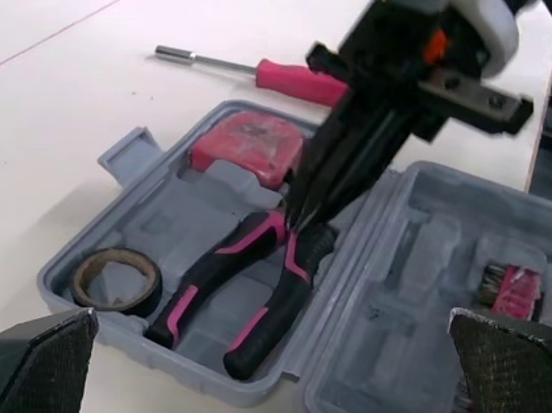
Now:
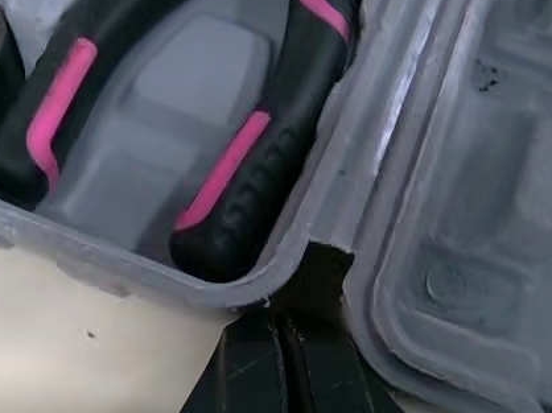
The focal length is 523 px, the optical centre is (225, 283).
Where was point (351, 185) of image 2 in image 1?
[302, 351]
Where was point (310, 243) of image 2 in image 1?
[283, 372]
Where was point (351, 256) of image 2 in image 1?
[298, 378]
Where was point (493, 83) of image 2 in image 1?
[376, 316]
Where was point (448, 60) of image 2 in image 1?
[347, 305]
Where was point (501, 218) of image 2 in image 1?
[371, 374]
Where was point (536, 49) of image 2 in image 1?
[394, 303]
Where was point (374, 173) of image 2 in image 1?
[311, 346]
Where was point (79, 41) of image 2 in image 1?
[190, 286]
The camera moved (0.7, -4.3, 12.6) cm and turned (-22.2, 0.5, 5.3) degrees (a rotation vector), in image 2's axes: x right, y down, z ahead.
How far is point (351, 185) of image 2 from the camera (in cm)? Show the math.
Match in image 1: (302, 351)
Lens distortion: small
With the camera's turn undone = (302, 351) rotated by (22.2, -0.5, -5.3) degrees = (296, 138)
Shift in x = 296 - 351 = -55 px
Pixels from centre = 296 - 225 = 71 px
Depth = (focal length · move right - pixels from centre · move ahead) / shift = (523 · 0.7 - 71 · 12.6) / (-55) = (366.1 - 894.6) / (-55) = -528.5 / (-55) = 9.6 cm
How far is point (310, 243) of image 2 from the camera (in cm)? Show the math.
Match in image 1: (283, 372)
Lens distortion: small
With the camera's turn undone = (283, 372) rotated by (22.2, -0.5, -5.3) degrees = (277, 161)
Shift in y = 161 - 243 = -82 px
Pixels from centre = 161 - 283 = -122 px
Depth = (focal length · move down - pixels from centre · move ahead) / shift = (523 · (-4.3) - (-122) · 12.6) / (-82) = (-2248.9 - (-1537.2)) / (-82) = -711.7 / (-82) = 8.7 cm
